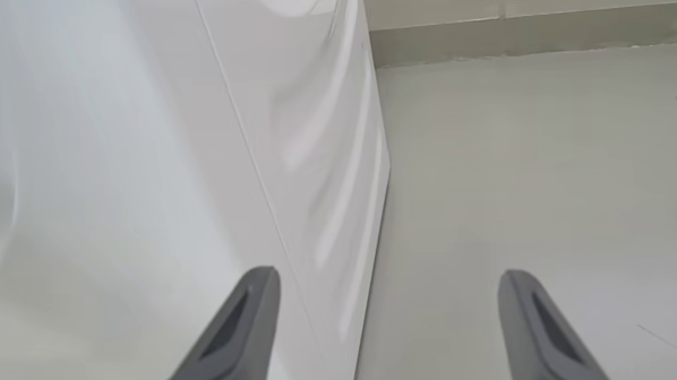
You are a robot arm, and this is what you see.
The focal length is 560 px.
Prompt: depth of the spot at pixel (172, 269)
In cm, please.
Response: roughly 27.2 centimeters

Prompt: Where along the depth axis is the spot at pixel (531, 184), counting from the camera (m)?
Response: roughly 0.613 meters

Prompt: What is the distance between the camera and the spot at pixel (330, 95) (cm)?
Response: roughly 41.5 centimeters

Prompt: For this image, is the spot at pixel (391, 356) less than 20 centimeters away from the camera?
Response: no

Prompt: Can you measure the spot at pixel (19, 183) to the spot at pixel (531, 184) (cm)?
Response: roughly 50.7 centimeters

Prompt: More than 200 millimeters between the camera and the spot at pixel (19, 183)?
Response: yes

